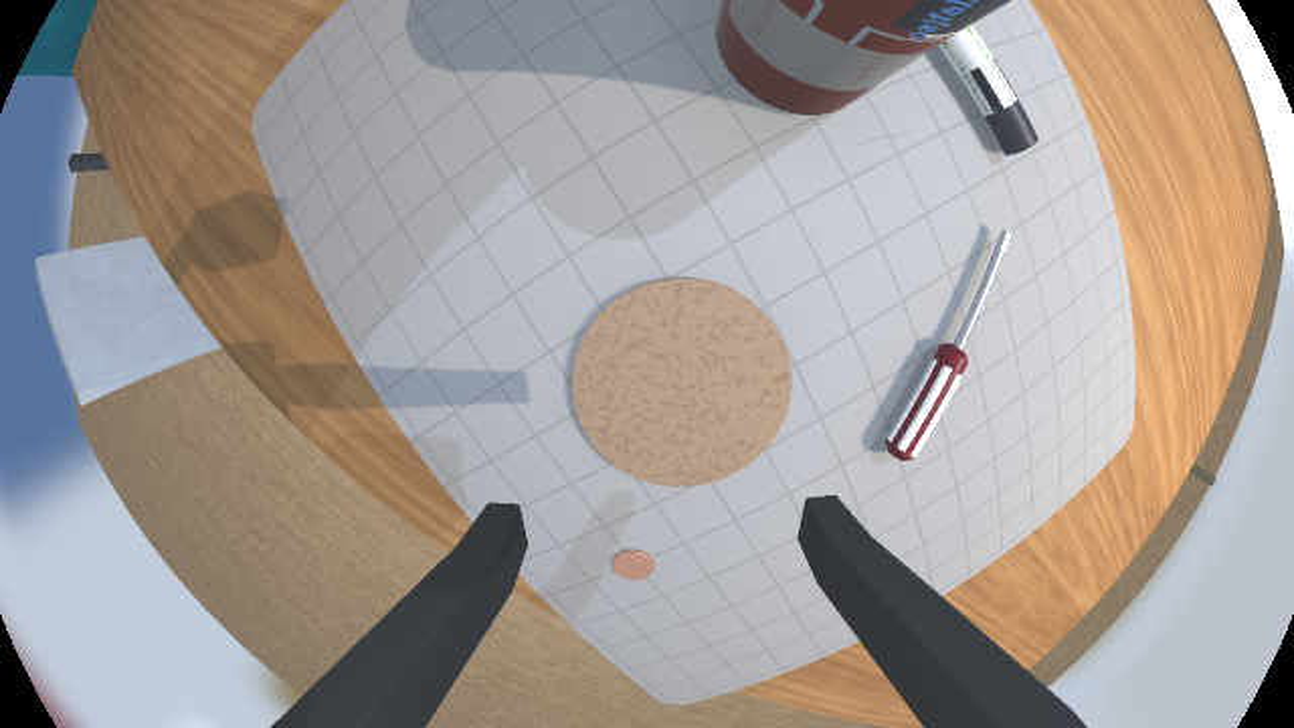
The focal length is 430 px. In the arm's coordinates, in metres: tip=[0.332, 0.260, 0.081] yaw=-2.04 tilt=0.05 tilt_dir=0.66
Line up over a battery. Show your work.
Battery: pixel (989, 92)
Going straight down, the gripper lands at: (666, 391)
Offset right in the image ≈ 0.145 m
Offset up in the image ≈ 0.137 m
Image right, in the arm's axes = (cos(yaw), sin(yaw)) = (cos(-2.04), sin(-2.04)) = (-0.452, -0.892)
Image up, in the arm's axes = (-sin(yaw), cos(yaw)) = (0.892, -0.452)
Move = offset right × image right + offset up × image up = 0.145 × (-0.452, -0.892) + 0.137 × (0.892, -0.452) = (0.057, -0.191) m
New position = tip + move = (0.332, 0.260) + (0.057, -0.191) = (0.389, 0.069) m
Length of the move = √(0.057² + (-0.191)²) = 0.199 m
Lined up before moving (within 0.02 m)? 0.199 ≥ 0.02, so no
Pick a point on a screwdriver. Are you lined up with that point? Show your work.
Screwdriver: pixel (941, 375)
Going straight down, the gripper lands at: (666, 391)
Offset right in the image ≈ 0.120 m
Offset up in the image ≈ 0.008 m
Image right, in the arm's axes = (cos(yaw), sin(yaw)) = (cos(-2.04), sin(-2.04)) = (-0.452, -0.892)
Image up, in the arm's axes = (-sin(yaw), cos(yaw)) = (0.892, -0.452)
Move = offset right × image right + offset up × image up = 0.120 × (-0.452, -0.892) + 0.008 × (0.892, -0.452) = (-0.047, -0.111) m
New position = tip + move = (0.332, 0.260) + (-0.047, -0.111) = (0.285, 0.149) m
Length of the move = √((-0.047)² + (-0.111)²) = 0.121 m
Lined up (within 0.02 m)? 0.121 ≥ 0.02, so no
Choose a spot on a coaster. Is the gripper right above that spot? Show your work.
Coaster: pixel (682, 383)
Going straight down, the gripper lands at: (666, 391)
Offset right in the image ≈ 0.006 m
Offset up in the image ≈ 0.003 m
Image right, in the arm's axes = (cos(yaw), sin(yaw)) = (cos(-2.04), sin(-2.04)) = (-0.452, -0.892)
Image up, in the arm's axes = (-sin(yaw), cos(yaw)) = (0.892, -0.452)
Move = offset right × image right + offset up × image up = 0.006 × (-0.452, -0.892) + 0.003 × (0.892, -0.452) = (0.000, -0.007) m
New position = tip + move = (0.332, 0.260) + (0.000, -0.007) = (0.332, 0.253) m
Length of the move = √(0.000² + (-0.007)²) = 0.007 m
Lined up (within 0.02 m)? 0.007 < 0.02, so yes
